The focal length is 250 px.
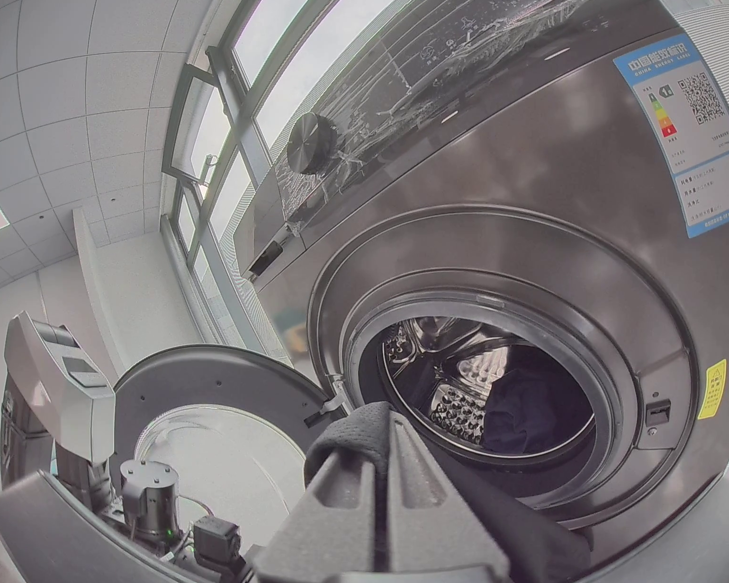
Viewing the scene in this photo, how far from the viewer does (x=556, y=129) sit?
100mm

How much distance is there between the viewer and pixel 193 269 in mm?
3314

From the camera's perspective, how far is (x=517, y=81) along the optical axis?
0.099 m

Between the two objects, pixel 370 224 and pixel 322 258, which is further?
pixel 322 258

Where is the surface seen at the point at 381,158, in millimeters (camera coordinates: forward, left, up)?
(176, -13, 103)

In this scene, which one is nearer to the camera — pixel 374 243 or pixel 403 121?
pixel 403 121

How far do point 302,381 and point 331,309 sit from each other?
136mm

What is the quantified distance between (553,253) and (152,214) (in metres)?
4.451

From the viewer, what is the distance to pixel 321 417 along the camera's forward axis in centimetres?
34.4

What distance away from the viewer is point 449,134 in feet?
0.456

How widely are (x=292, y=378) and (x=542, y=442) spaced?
1.258ft

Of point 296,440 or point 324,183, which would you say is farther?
point 296,440

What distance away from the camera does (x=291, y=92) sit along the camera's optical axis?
1169 millimetres

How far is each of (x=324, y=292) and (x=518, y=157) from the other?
240mm

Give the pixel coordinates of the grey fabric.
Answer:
[355, 432]

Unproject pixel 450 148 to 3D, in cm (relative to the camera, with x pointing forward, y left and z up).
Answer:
(14.4, -5.7, 9.5)

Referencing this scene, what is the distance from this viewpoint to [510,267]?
158mm

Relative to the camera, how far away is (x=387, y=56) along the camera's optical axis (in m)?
0.139
